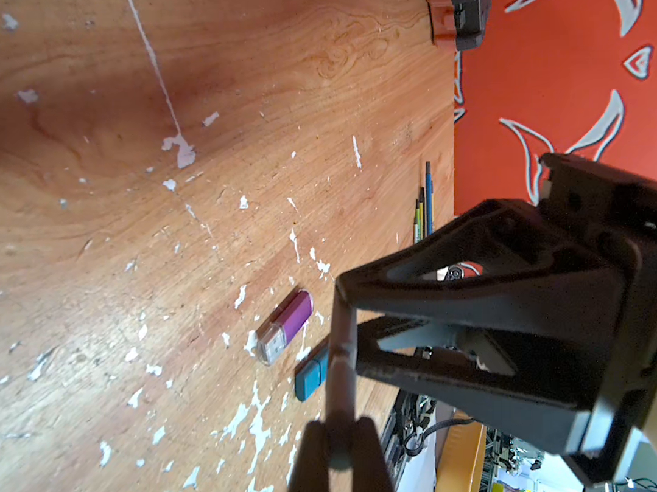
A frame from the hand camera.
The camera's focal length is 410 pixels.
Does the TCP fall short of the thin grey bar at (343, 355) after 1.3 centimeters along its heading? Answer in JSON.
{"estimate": true}
